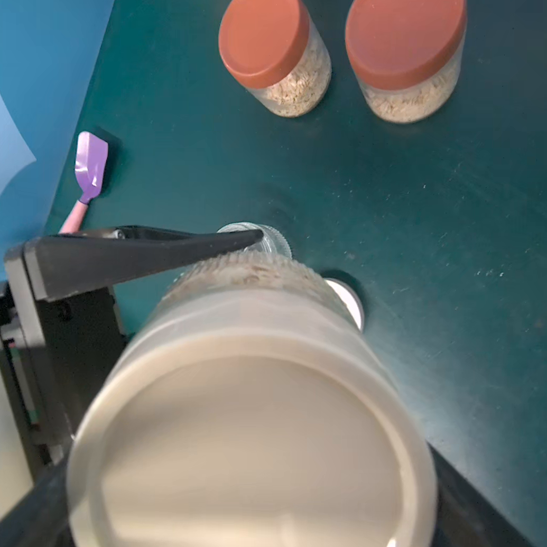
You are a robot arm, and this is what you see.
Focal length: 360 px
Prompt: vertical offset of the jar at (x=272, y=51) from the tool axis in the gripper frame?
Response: 10.0 cm up

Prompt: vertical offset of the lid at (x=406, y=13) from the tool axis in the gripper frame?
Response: 12.0 cm up

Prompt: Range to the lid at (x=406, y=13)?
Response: 25.3 cm

